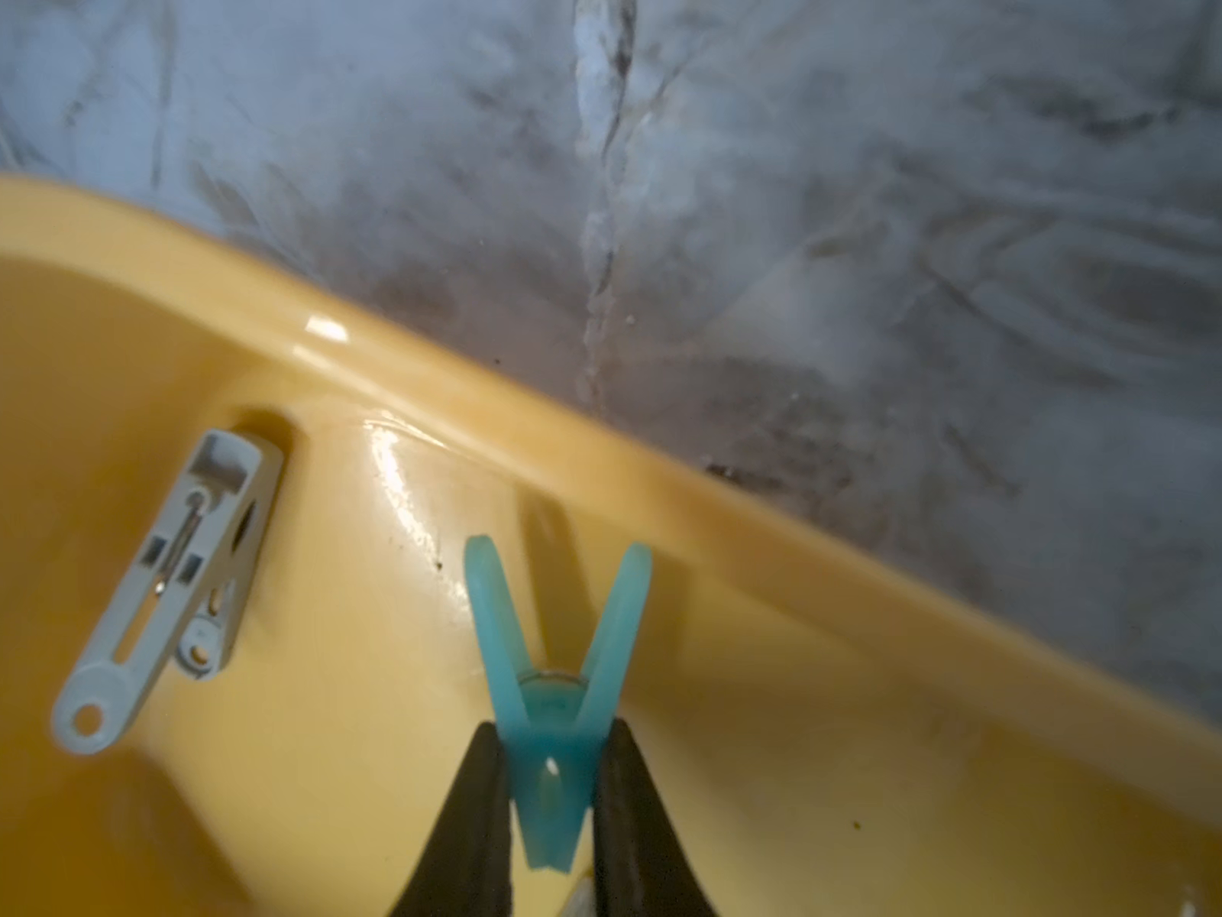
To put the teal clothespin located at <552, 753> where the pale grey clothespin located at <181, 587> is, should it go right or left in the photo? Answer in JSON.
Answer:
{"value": "left"}
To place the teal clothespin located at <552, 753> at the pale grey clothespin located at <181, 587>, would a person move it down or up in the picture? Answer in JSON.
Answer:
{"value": "up"}
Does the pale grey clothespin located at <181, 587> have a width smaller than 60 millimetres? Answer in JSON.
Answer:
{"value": true}
